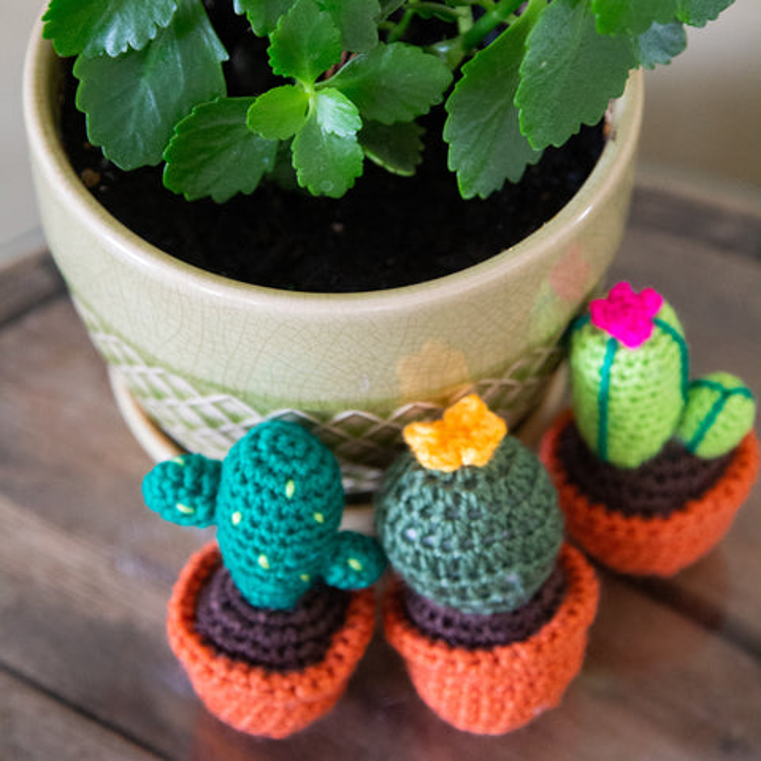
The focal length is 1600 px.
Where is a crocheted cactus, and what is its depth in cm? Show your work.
Position in the image: (270, 512)
Opposite edges: (165, 462), (378, 576)
Span in the image = √((378 - 165)² + (576 - 462)²) = 242 px
Actual span ≈ 6.0 cm
Distance from the camera = focal length × actual span / span in the image = 1600 × 6.0 / 242 = 39.7 cm
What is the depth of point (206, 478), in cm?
40.7
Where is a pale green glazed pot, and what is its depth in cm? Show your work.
Position in the image: (324, 338)
Opposite edges: (76, 305), (566, 319)
Span in the image = √((566 - 76)² + (319 - 305)²) = 490 px
Actual span ≈ 12.0 cm
Distance from the camera = focal length × actual span / span in the image = 1600 × 12.0 / 490 = 39.2 cm
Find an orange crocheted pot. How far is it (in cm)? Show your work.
Position in the image: (503, 666)
Opposite edges: (416, 688), (587, 631)
Span in the image = √((587 - 416)² + (688 - 631)²) = 180 px
Actual span ≈ 4.7 cm
Distance from the camera = focal length × actual span / span in the image = 1600 × 4.7 / 180 = 41.8 cm
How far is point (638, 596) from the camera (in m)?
0.467
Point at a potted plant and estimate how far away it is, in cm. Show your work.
Position in the image: (481, 574)
Opposite edges: (449, 409), (509, 730)
Span in the image = √((509 - 449)² + (730 - 409)²) = 327 px
Actual span ≈ 8.3 cm
Distance from the camera = focal length × actual span / span in the image = 1600 × 8.3 / 327 = 40.6 cm
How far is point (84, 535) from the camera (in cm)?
48.0
